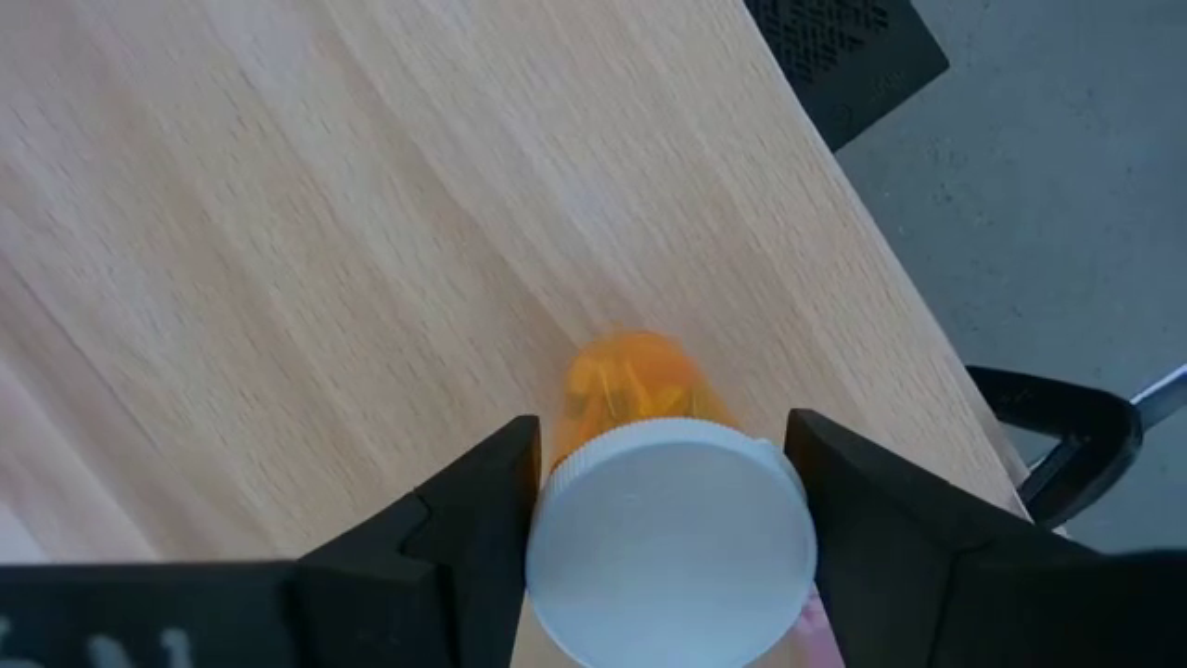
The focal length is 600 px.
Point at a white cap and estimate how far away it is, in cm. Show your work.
Pixel: (674, 537)
Edge pixels: (529, 542), (815, 542)
Apparent span = 815 - 529 = 286 px
Actual span ≈ 3.9 cm
Distance = focal length × actual span / apparent span = 600 × 3.9 / 286 = 8.2 cm
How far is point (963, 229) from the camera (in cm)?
112.1
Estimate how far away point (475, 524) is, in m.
0.07
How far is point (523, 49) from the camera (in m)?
0.15
